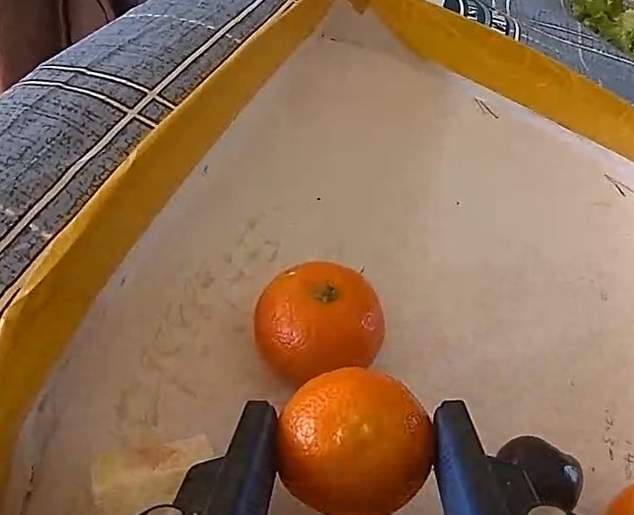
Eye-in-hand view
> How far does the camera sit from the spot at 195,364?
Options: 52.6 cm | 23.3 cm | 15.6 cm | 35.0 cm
15.6 cm
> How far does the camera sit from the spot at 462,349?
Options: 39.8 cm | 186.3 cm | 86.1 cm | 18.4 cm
18.4 cm
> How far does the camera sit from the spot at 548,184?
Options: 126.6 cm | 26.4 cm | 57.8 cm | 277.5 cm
26.4 cm
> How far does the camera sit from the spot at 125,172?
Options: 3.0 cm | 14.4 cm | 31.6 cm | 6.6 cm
14.4 cm
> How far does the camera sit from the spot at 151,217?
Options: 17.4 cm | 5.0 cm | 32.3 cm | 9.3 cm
17.4 cm
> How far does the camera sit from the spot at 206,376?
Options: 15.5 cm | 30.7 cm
15.5 cm
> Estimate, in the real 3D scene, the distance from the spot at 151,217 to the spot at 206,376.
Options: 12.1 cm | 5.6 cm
5.6 cm
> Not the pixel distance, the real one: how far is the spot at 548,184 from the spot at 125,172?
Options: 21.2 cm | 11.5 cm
21.2 cm
